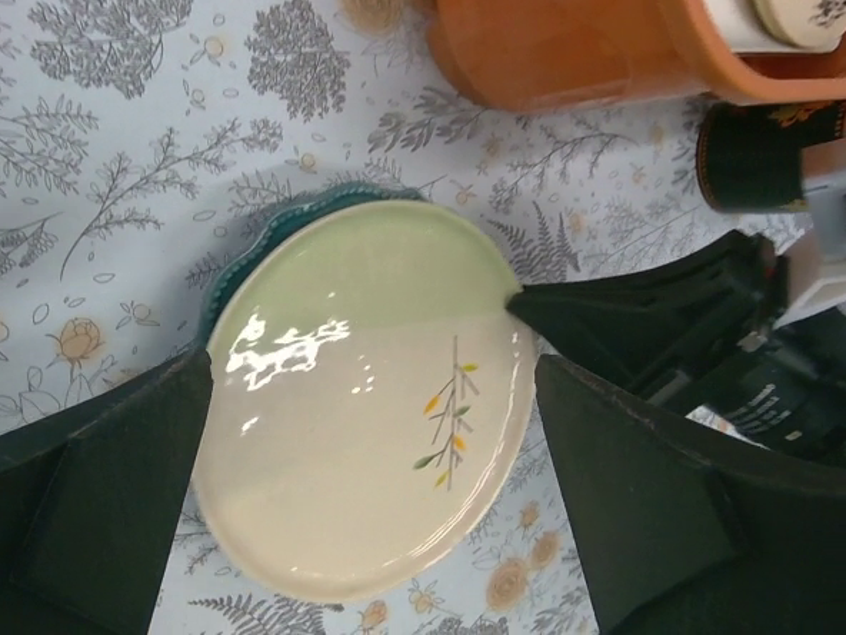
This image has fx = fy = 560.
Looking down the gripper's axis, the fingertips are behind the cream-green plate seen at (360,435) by 4.9 cm.
